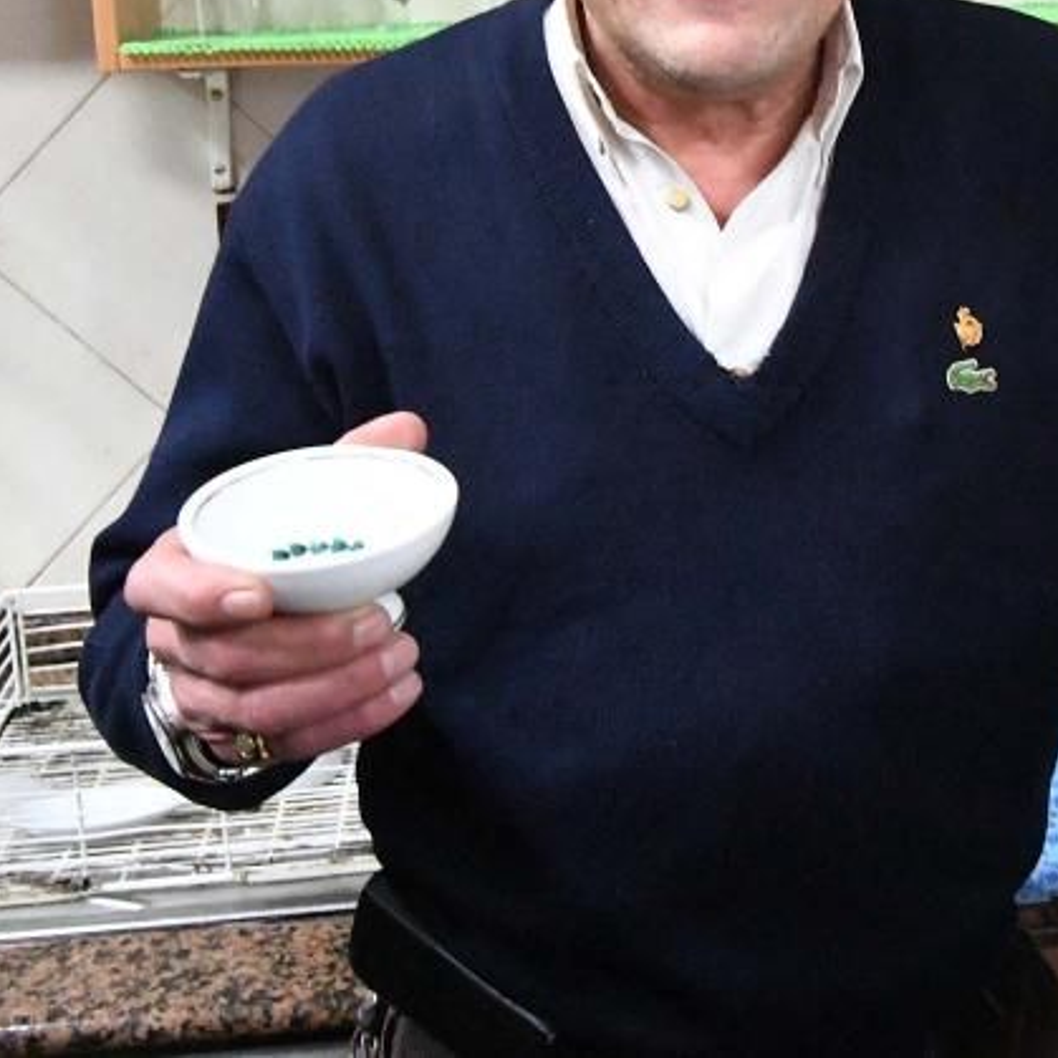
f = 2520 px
Query: Actual length of the white ceramic bowl at (324, 521), please.
A: 9.6 centimeters B: 5.0 centimeters
Result: A
Query: In this picture, how far from the camera is the white ceramic bowl at (324, 521)?
A: 42.5 centimeters B: 90.1 centimeters C: 61.9 centimeters
Result: B
